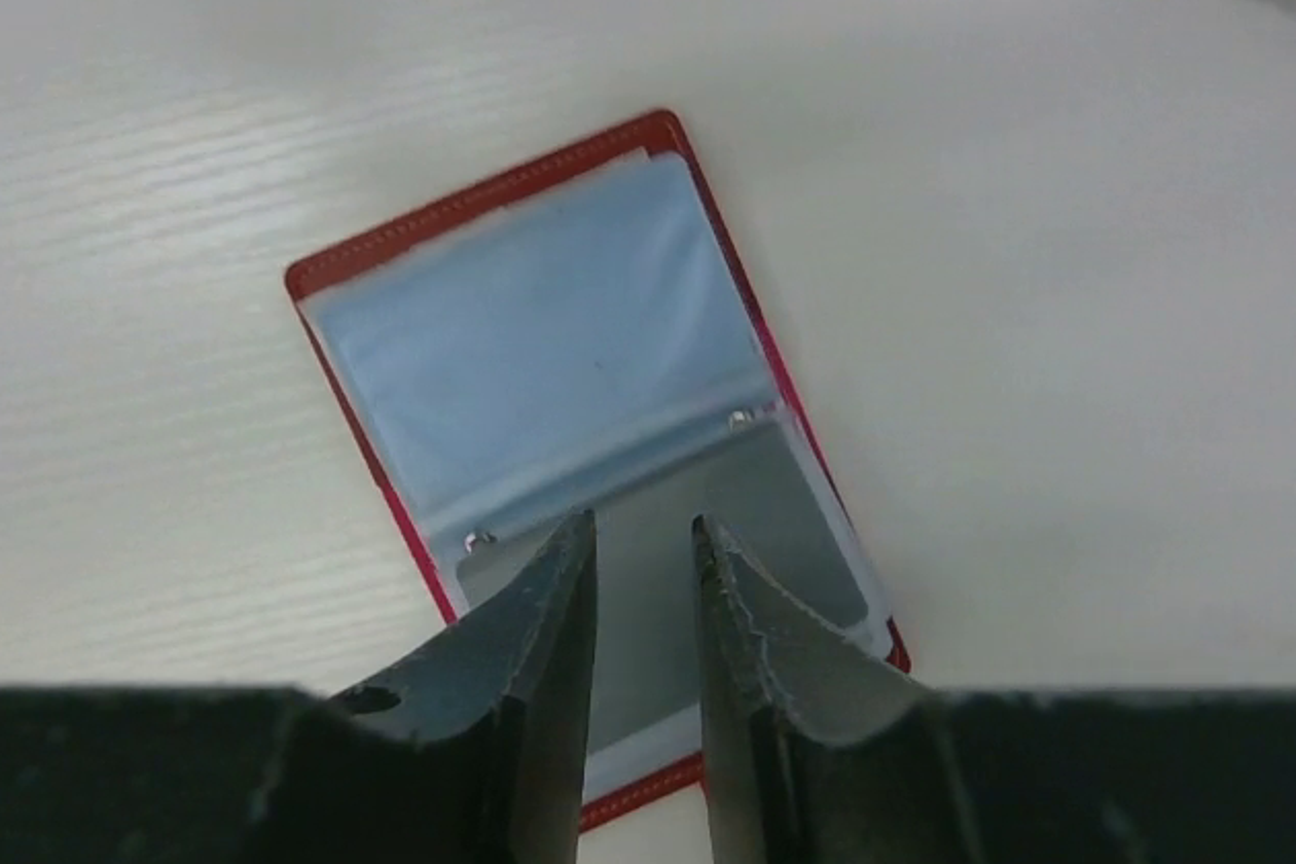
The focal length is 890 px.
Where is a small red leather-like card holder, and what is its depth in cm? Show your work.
Pixel: (537, 328)
Opposite edges: (415, 558), (794, 388)
Apparent size = √((794 − 415)² + (558 − 388)²) = 415 px
Physical size ≈ 10.4 cm
Distance = focal length × physical size / apparent size = 890 × 10.4 / 415 = 22.3 cm
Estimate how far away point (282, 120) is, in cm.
21.4
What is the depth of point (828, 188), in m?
0.229
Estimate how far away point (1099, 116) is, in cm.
23.6
